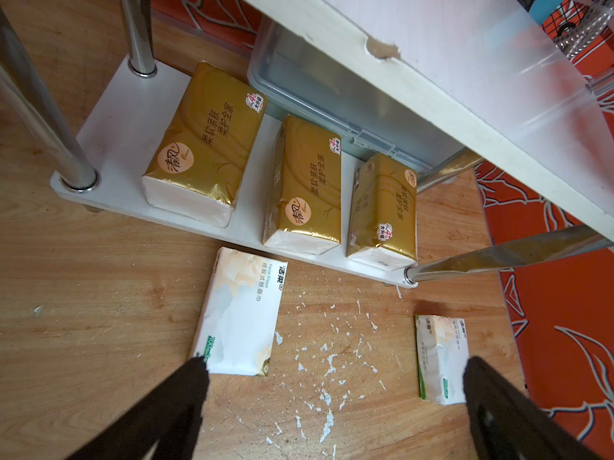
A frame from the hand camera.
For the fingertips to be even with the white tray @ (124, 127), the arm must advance 10 in.
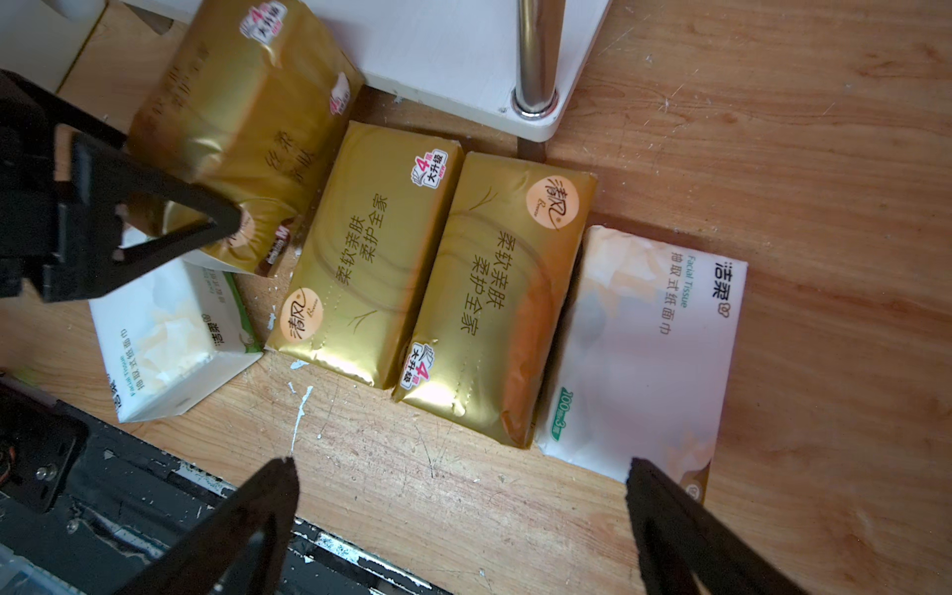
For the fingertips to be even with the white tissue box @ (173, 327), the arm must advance 6 in.
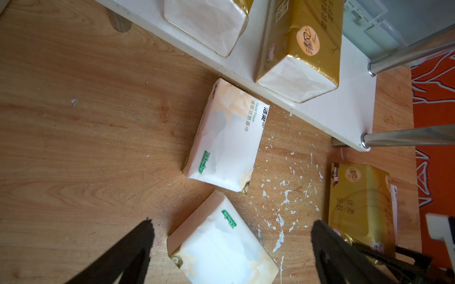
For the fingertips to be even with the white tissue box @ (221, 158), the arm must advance 4 in.
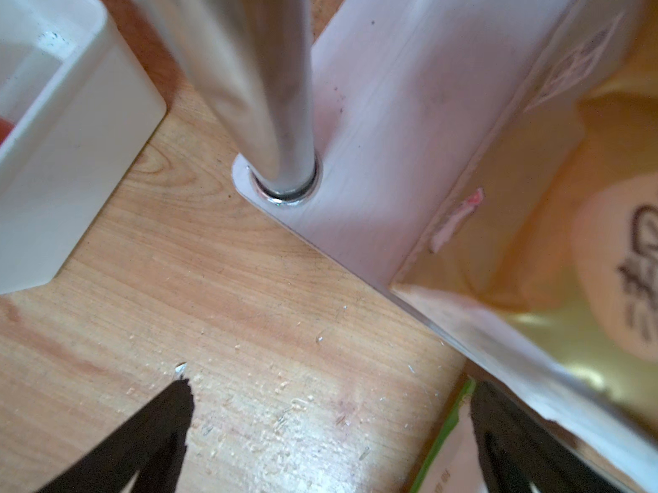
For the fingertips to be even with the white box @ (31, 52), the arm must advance 6 in.
